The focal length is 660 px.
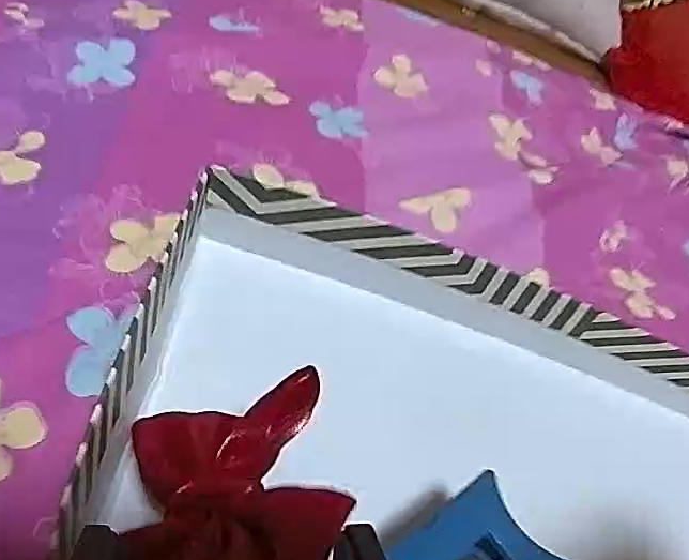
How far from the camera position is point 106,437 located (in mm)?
169

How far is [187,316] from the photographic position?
0.240m

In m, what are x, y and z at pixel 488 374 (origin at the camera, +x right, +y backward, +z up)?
(0.063, -0.279, -0.039)

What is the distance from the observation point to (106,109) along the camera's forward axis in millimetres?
315

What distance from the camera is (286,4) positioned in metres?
0.471

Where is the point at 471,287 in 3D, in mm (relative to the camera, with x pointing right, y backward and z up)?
(54, -279, -2)

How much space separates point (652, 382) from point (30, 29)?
1.308 feet

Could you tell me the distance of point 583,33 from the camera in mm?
751

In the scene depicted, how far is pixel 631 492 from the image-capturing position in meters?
0.268

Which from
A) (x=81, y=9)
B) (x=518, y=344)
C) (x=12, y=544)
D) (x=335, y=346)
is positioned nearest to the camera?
(x=12, y=544)

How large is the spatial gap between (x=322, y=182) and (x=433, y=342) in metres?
0.104

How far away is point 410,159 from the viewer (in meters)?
0.375

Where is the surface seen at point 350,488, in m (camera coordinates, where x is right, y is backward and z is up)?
(0.003, -0.218, -0.071)

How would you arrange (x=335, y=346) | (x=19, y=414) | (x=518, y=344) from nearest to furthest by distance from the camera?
(x=19, y=414), (x=335, y=346), (x=518, y=344)

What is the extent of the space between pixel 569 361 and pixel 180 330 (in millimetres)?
181

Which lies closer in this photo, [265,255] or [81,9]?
[265,255]

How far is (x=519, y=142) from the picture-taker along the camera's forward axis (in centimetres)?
42.6

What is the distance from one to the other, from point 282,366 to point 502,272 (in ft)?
0.336

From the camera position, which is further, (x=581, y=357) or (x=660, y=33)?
(x=660, y=33)

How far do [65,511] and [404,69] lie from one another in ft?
1.276

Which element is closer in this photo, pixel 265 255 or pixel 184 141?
pixel 265 255

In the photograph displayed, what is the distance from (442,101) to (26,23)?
0.273m

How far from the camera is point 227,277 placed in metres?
0.259
